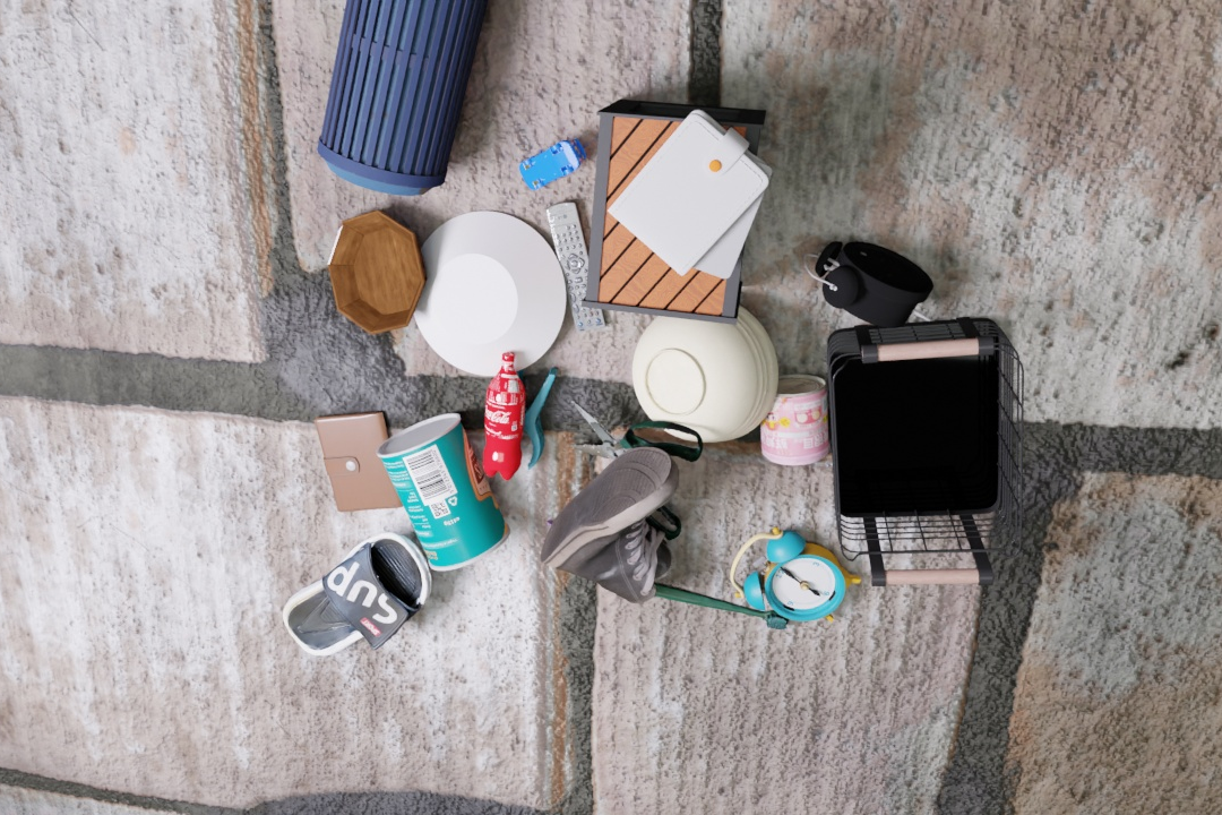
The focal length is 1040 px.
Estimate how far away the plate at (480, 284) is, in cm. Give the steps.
Opposite edges: (489, 211), (489, 377)
Physical size parallel to the image plane ≈ 17.3 cm
Apparent size = 377 - 211 = 166 px
Depth = focal length · physical size / apparent size = 1040 · 17.3 / 166 = 108.4 cm
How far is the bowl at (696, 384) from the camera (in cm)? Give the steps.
Opposite edges: (632, 374), (779, 374)
Physical size parallel to the image plane ≈ 14.6 cm
Apparent size = 779 - 632 = 147 px
Depth = focal length · physical size / apparent size = 1040 · 14.6 / 147 = 103.3 cm
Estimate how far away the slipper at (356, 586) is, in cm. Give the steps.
Opposite edges: (301, 648), (424, 554)
Physical size parallel to the image plane ≈ 18.4 cm
Apparent size = √((424 - 301)² + (648 - 554)²) = 155 px
Depth = focal length · physical size / apparent size = 1040 · 18.4 / 155 = 123.5 cm
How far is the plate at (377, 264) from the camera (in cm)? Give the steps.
Opposite edges: (377, 210), (377, 333)
Physical size parallel to the image plane ≈ 13.0 cm
Apparent size = 333 - 210 = 123 px
Depth = focal length · physical size / apparent size = 1040 · 13.0 / 123 = 109.9 cm
